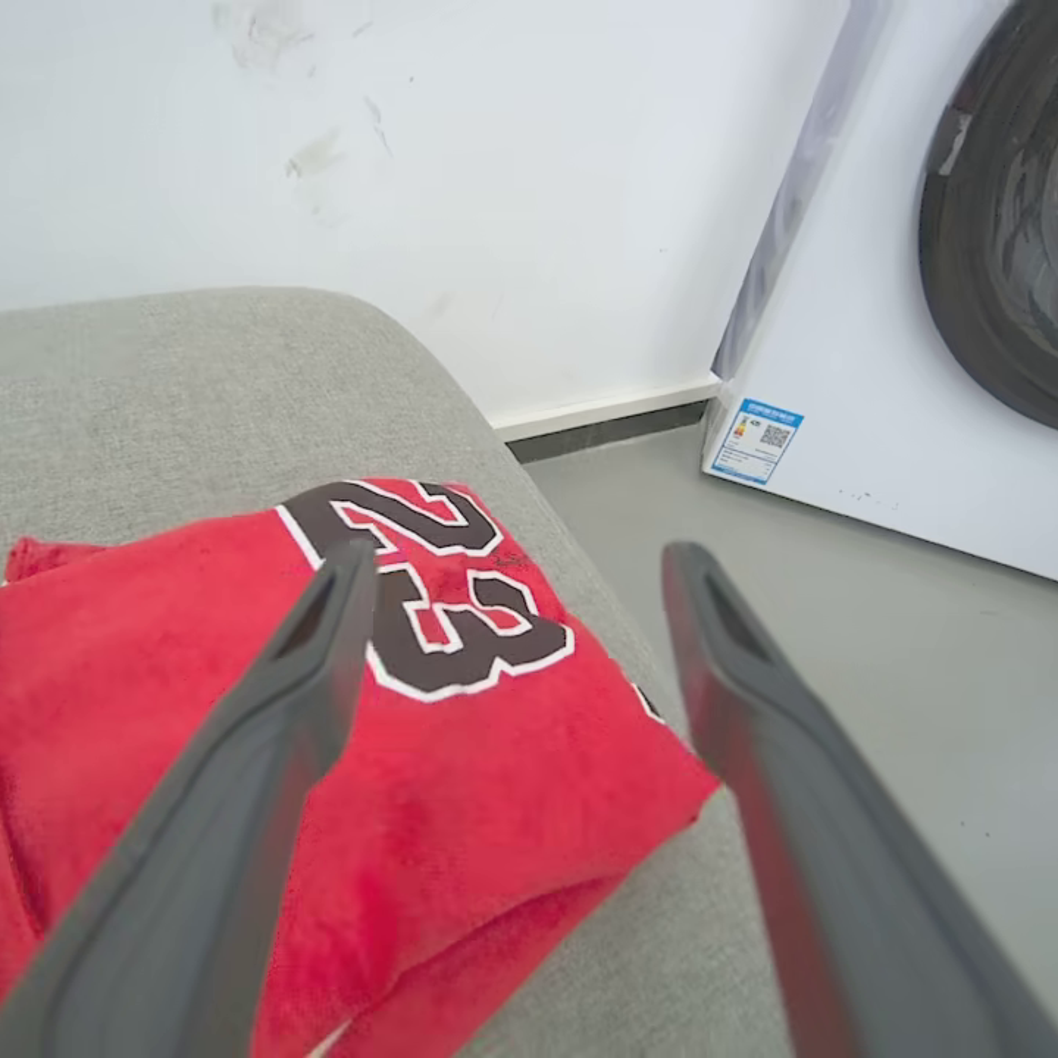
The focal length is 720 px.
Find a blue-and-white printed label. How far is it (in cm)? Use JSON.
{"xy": [766, 428], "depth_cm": 81.7}
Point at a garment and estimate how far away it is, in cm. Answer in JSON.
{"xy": [510, 783], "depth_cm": 18.0}
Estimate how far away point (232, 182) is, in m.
0.525
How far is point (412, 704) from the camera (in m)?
0.183
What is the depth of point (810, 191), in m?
0.677
